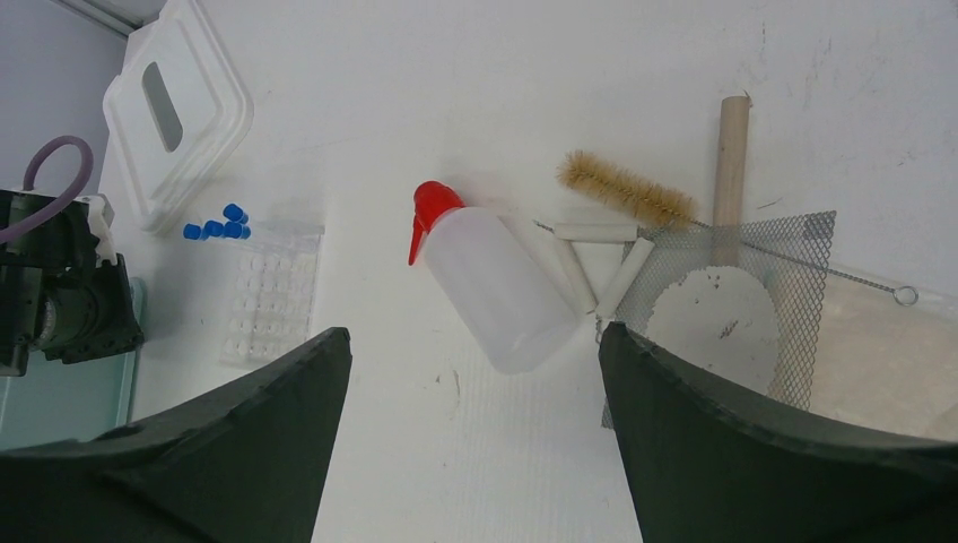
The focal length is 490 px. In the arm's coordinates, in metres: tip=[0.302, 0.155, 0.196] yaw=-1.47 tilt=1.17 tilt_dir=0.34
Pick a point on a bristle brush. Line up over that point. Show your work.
Bristle brush: at (600, 180)
Going straight down, the gripper lands at: (621, 361)
Offset right in the picture ≈ -0.001 m
Offset up in the picture ≈ 0.114 m
Picture right, in the arm's axes = (cos(yaw), sin(yaw)) = (cos(-1.47), sin(-1.47)) = (0.101, -0.995)
Picture up, in the arm's axes = (-sin(yaw), cos(yaw)) = (0.995, 0.101)
Move = offset right * picture right + offset up * picture up = -0.001 * (0.101, -0.995) + 0.114 * (0.995, 0.101) = (0.113, 0.013) m
Target = tip + move = (0.302, 0.155) + (0.113, 0.013) = (0.415, 0.168) m
Distance to move = sqrt(0.113^2 + 0.013^2) = 0.114 m
Lined up to begin with (within 0.02 m)? 0.114 >= 0.02, so no
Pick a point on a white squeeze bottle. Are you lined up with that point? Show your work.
White squeeze bottle: at (516, 316)
Going straight down, the gripper lands at: (621, 361)
Offset right in the picture ≈ -0.046 m
Offset up in the picture ≈ 0.025 m
Picture right, in the arm's axes = (cos(yaw), sin(yaw)) = (cos(-1.47), sin(-1.47)) = (0.101, -0.995)
Picture up, in the arm's axes = (-sin(yaw), cos(yaw)) = (0.995, 0.101)
Move = offset right * picture right + offset up * picture up = -0.046 * (0.101, -0.995) + 0.025 * (0.995, 0.101) = (0.020, 0.048) m
Target = tip + move = (0.302, 0.155) + (0.020, 0.048) = (0.322, 0.203) m
Distance to move = sqrt(0.020^2 + 0.048^2) = 0.052 m
Lined up (within 0.02 m)? 0.052 >= 0.02, so no
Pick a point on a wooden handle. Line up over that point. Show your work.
Wooden handle: at (733, 123)
Going straight down, the gripper lands at: (621, 361)
Offset right in the picture ≈ 0.078 m
Offset up in the picture ≈ 0.124 m
Picture right, in the arm's axes = (cos(yaw), sin(yaw)) = (cos(-1.47), sin(-1.47)) = (0.101, -0.995)
Picture up, in the arm's axes = (-sin(yaw), cos(yaw)) = (0.995, 0.101)
Move = offset right * picture right + offset up * picture up = 0.078 * (0.101, -0.995) + 0.124 * (0.995, 0.101) = (0.131, -0.065) m
Target = tip + move = (0.302, 0.155) + (0.131, -0.065) = (0.433, 0.090) m
Distance to move = sqrt(0.131^2 + (-0.065)^2) = 0.146 m
Lined up to begin with (within 0.02 m)? 0.146 >= 0.02, so no
